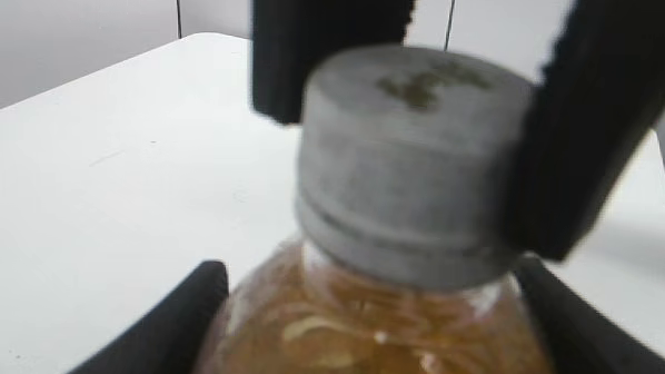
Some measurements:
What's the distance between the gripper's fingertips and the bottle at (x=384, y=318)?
4.5 centimeters
